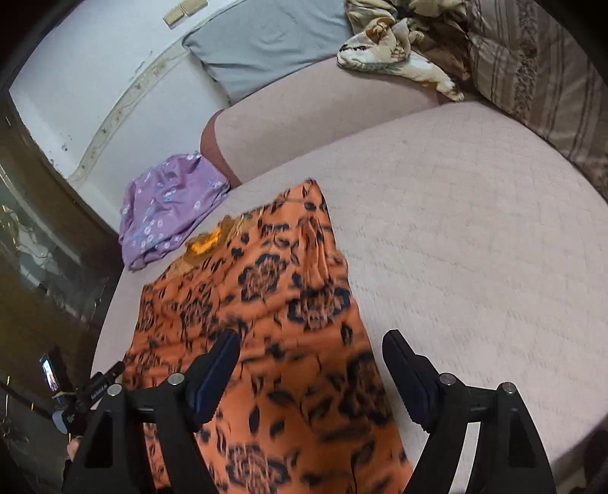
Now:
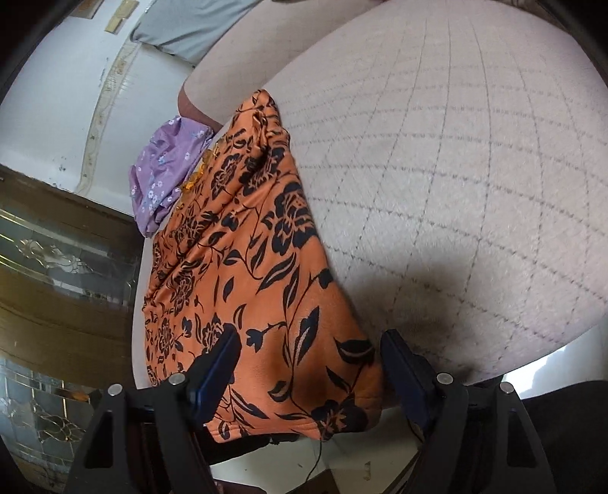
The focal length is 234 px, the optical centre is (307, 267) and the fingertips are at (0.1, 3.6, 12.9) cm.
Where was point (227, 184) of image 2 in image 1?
[268, 297]
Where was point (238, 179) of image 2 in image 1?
[285, 300]
